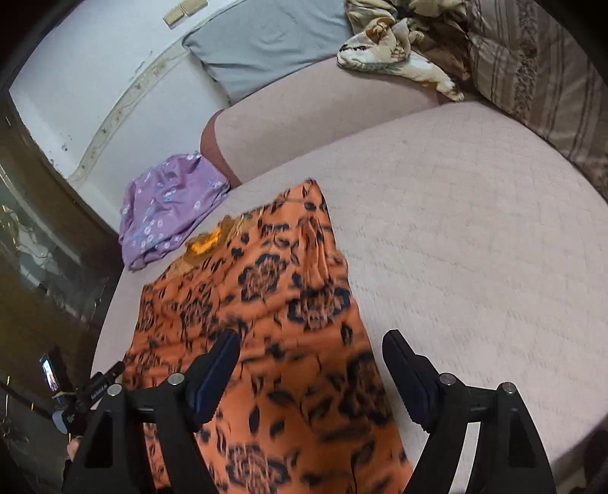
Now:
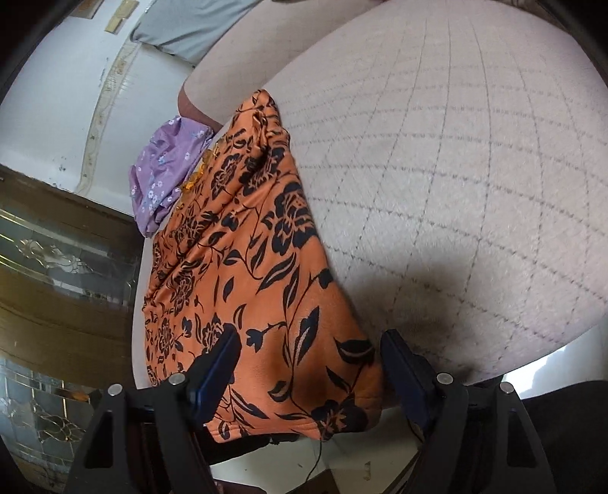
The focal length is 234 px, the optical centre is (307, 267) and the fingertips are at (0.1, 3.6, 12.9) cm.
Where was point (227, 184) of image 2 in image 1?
[268, 297]
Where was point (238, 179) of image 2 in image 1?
[285, 300]
